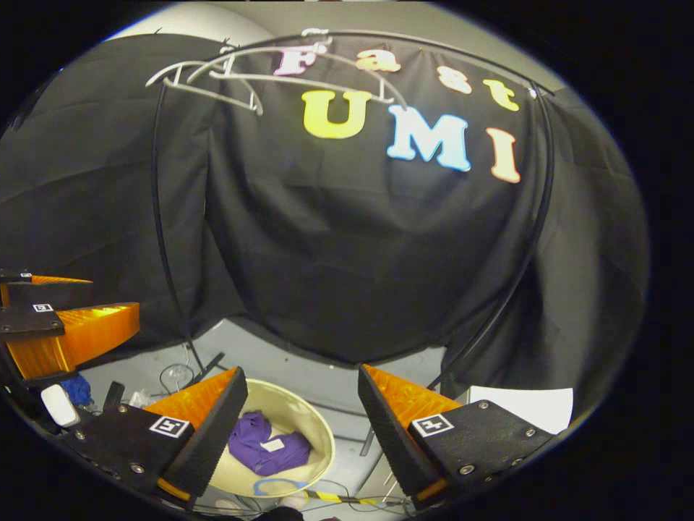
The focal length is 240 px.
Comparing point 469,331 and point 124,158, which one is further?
point 469,331

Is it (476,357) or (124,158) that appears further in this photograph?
(476,357)

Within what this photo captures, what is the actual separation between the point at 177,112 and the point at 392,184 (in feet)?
3.501

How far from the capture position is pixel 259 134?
0.888 meters

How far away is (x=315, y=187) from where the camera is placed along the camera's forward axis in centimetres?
95.9

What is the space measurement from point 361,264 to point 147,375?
123.7 cm

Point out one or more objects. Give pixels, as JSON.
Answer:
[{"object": "white sheet", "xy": [521, 401]}, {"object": "black rail", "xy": [417, 39]}]

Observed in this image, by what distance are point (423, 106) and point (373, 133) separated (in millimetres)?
288

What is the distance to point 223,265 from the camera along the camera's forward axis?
1.216 metres

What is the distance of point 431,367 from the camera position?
117.1cm

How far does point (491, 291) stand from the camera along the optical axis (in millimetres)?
974

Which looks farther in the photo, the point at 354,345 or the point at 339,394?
the point at 354,345

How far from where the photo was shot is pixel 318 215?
3.257 feet

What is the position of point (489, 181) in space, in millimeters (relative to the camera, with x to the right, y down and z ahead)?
(638, -376, 815)

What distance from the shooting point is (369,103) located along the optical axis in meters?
0.763

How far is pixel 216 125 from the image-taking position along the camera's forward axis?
2.791 ft

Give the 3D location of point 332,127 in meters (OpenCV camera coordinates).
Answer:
(-0.031, -0.641, 0.843)

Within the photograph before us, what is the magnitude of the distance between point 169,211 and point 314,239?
0.707 metres
